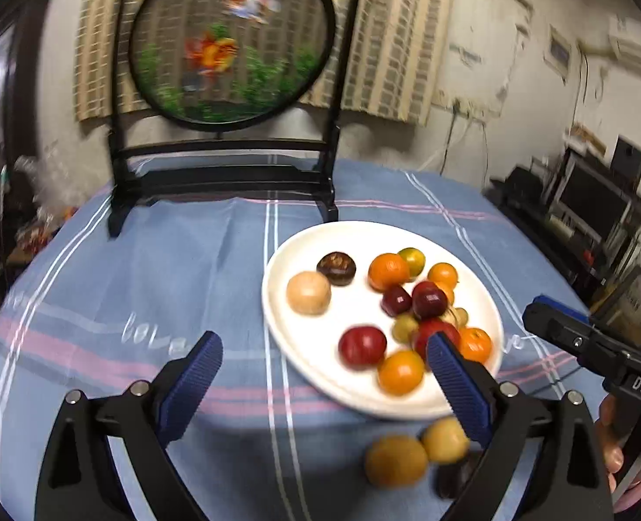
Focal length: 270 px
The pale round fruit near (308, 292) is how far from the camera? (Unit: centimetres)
~24.2 cm.

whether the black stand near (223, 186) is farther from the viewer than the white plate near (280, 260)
Yes.

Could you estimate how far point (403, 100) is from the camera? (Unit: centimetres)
~82.2 cm.

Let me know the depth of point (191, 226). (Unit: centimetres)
~33.9 cm.

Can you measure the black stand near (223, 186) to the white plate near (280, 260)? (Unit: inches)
~7.9 in.

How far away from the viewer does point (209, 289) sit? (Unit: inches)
~10.3 in.

